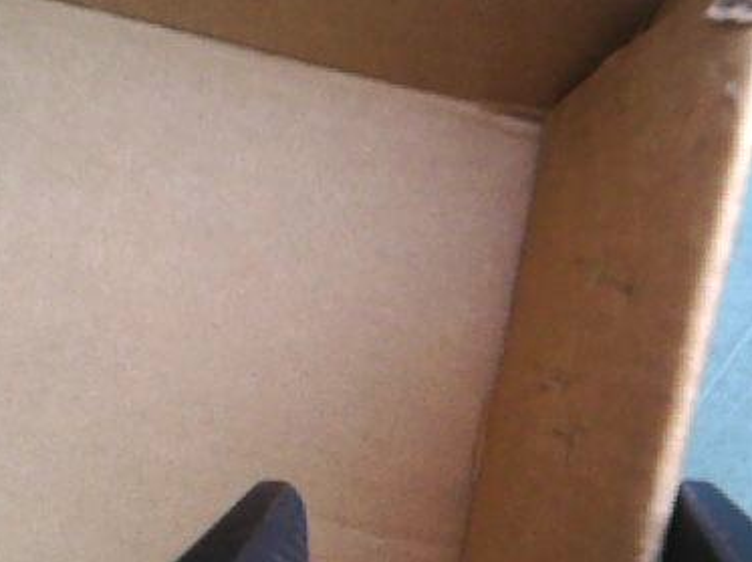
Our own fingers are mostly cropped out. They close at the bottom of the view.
Prompt: fingers -> the box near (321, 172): lateral, vertical, depth? Give it in cm.
Response: 3.3 centimetres to the left, 2.3 centimetres up and 10.2 centimetres forward

